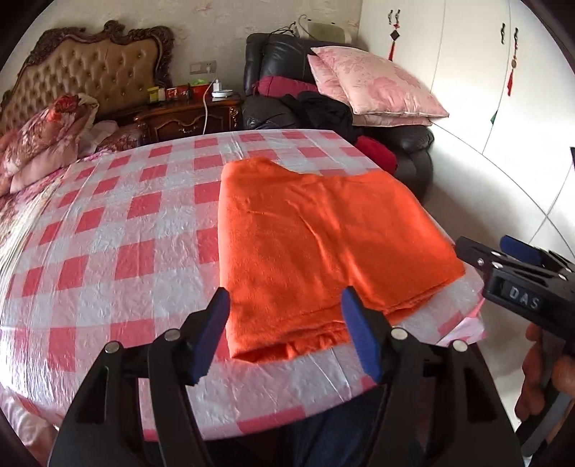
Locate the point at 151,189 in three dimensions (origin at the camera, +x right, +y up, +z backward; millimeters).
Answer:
(-232, 83, -326)

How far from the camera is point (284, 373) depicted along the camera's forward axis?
16.4cm

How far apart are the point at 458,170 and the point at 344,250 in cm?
96.3

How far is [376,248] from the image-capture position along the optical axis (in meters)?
0.237

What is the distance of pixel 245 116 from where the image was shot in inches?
30.11

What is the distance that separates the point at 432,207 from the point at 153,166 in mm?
1183

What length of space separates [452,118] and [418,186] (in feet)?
1.313

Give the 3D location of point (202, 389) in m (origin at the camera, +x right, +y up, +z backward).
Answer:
(-0.070, -0.128, -0.144)

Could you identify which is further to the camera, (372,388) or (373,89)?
(373,89)

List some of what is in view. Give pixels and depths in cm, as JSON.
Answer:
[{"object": "orange pants", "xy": [316, 248], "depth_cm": 23.4}, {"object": "red-and-white checked table", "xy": [107, 259], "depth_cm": 21.8}]

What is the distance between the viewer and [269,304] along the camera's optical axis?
7.33 inches

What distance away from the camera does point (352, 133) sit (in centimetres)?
71.4

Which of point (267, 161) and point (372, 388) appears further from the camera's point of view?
point (267, 161)

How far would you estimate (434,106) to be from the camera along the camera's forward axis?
70.7 centimetres

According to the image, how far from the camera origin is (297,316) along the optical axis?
0.568 feet

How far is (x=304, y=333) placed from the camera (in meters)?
0.167

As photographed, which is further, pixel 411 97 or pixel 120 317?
pixel 411 97

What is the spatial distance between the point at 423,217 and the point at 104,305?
410 millimetres
